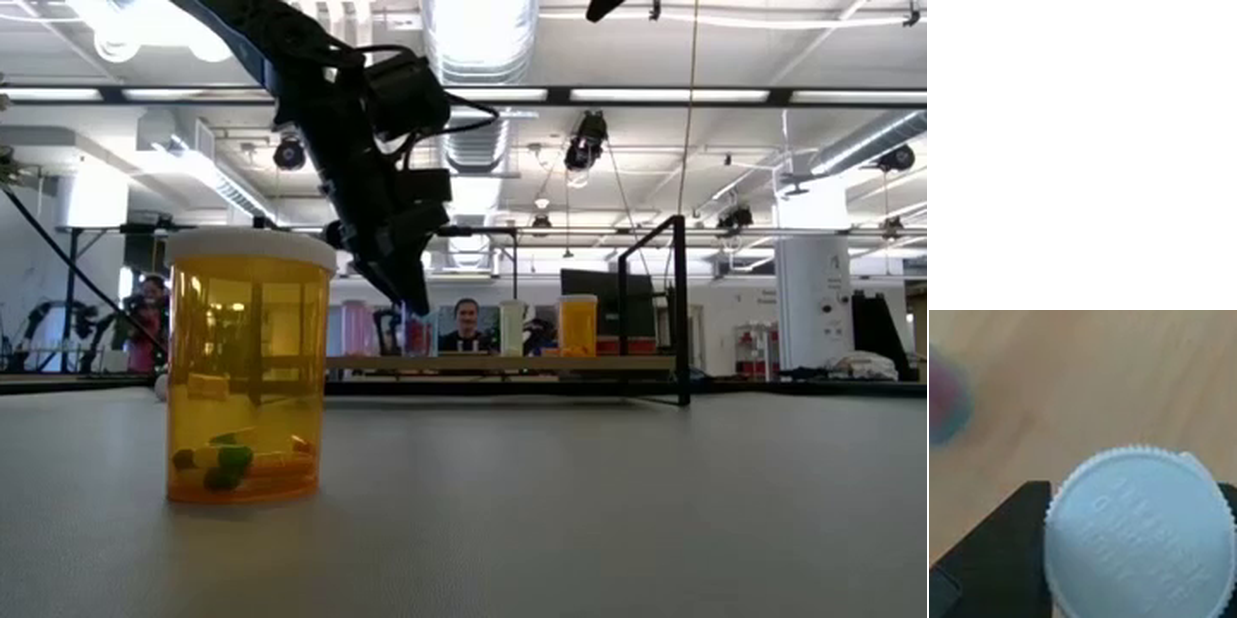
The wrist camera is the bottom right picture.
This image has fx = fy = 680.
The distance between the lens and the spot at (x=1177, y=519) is 0.088 m.
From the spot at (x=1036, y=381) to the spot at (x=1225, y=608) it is 0.079 m.
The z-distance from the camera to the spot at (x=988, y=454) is 0.157 m.
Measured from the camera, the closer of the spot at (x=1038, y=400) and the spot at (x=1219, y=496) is the spot at (x=1219, y=496).
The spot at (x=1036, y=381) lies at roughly 0.158 m from the camera.
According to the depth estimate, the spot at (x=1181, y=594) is 0.087 m from the camera.
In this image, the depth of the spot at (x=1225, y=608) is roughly 0.097 m.
